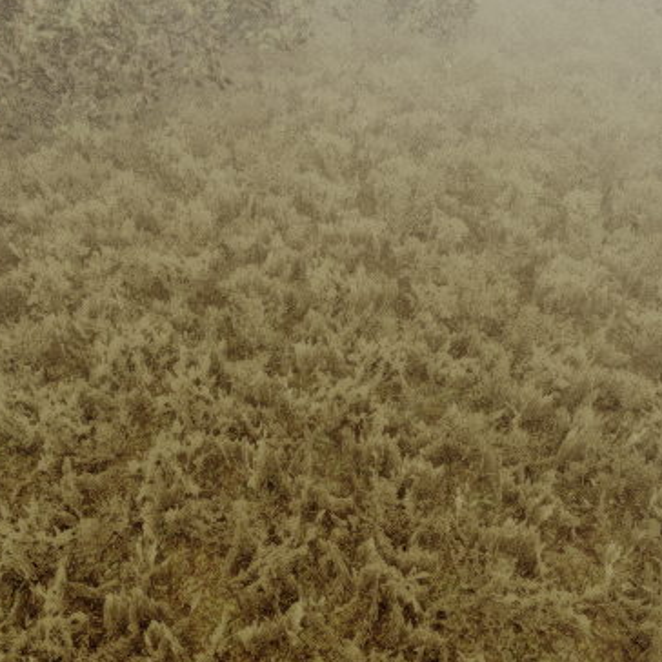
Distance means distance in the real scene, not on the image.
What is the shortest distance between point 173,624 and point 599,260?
17.0 ft

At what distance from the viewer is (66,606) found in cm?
388

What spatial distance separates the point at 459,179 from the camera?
7.42 m

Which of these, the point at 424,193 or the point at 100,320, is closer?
the point at 100,320

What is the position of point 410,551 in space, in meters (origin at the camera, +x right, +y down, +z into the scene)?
(0.50, 1.37, 3.99)

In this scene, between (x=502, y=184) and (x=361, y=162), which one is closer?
(x=502, y=184)

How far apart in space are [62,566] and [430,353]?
316 centimetres

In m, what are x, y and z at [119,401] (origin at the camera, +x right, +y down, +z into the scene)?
(-1.60, 0.50, 4.50)

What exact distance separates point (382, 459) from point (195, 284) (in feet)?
9.18

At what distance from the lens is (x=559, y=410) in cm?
474

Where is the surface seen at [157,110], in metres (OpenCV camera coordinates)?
(-2.51, -3.20, 7.98)

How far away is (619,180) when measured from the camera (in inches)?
295

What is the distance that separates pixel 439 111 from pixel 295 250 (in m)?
4.10

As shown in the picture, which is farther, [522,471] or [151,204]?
[151,204]

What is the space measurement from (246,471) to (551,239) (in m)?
4.51

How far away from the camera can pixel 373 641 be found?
3.99 m

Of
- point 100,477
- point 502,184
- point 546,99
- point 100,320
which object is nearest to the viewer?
point 100,477

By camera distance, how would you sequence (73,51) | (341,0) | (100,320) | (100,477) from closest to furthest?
(100,477) < (100,320) < (73,51) < (341,0)

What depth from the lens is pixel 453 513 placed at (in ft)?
15.0

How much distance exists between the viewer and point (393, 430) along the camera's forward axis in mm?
5013

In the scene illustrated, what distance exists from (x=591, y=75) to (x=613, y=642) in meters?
8.68

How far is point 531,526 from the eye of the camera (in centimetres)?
408

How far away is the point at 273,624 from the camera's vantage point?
3.82 meters
